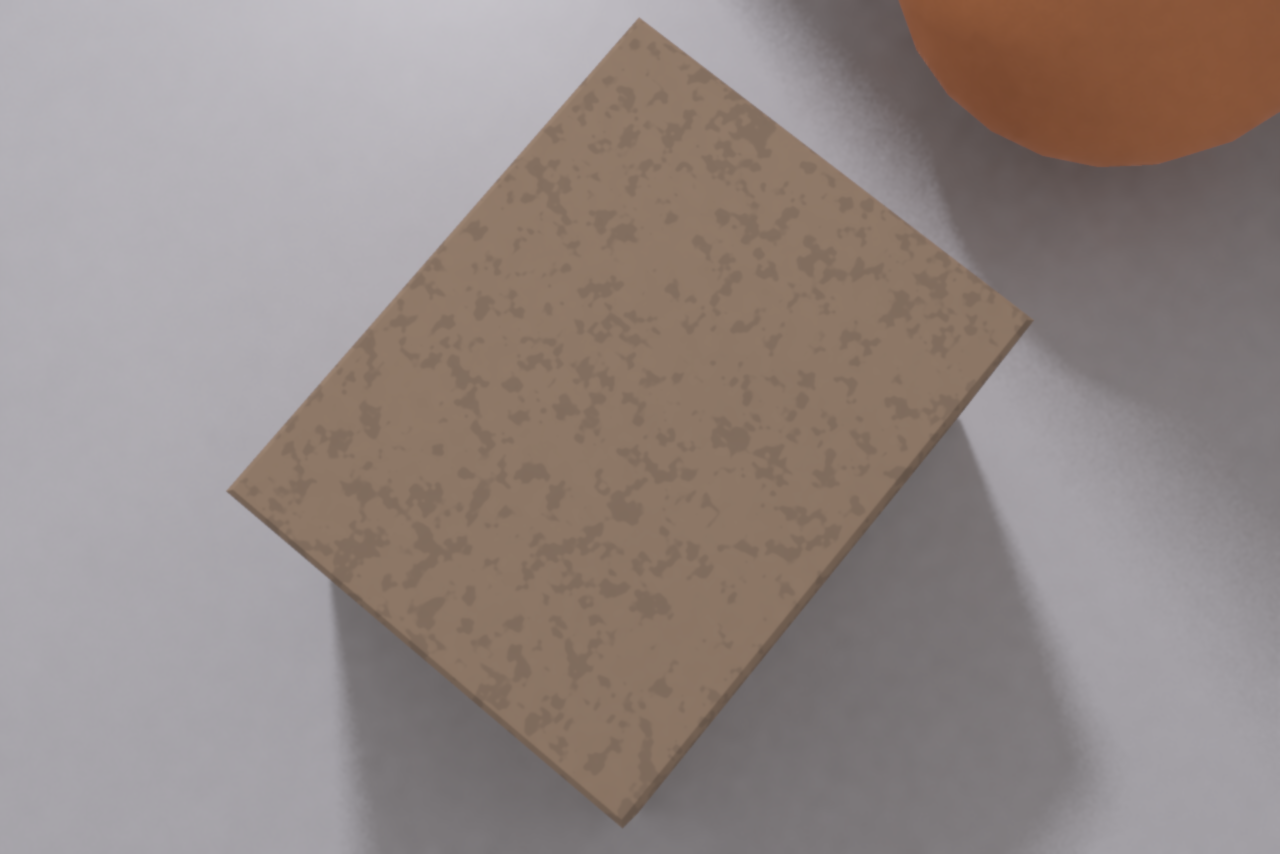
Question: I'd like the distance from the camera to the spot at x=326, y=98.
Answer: Around 317mm.

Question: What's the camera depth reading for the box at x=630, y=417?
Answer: Approximately 236mm.

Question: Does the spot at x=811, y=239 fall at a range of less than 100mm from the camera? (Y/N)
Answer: N

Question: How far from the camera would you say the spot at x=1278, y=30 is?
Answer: Somewhere near 256mm.

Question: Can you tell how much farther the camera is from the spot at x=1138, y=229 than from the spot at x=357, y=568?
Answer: The spot at x=1138, y=229 is 76mm farther back.

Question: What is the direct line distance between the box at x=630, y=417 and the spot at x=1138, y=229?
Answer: Roughly 118mm.

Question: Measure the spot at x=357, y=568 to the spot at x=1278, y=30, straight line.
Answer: Approximately 150mm.

